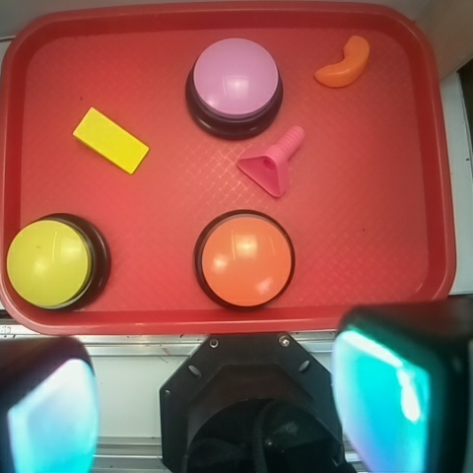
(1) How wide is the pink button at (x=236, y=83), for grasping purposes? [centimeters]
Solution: 7.2 centimeters
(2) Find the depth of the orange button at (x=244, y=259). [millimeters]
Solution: 251 millimeters
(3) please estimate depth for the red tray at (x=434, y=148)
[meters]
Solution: 0.288 meters
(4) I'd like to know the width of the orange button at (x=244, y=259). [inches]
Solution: 3.1 inches
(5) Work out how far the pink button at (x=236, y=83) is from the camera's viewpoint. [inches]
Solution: 10.3 inches
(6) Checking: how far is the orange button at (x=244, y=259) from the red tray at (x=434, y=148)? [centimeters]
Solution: 20.7 centimeters
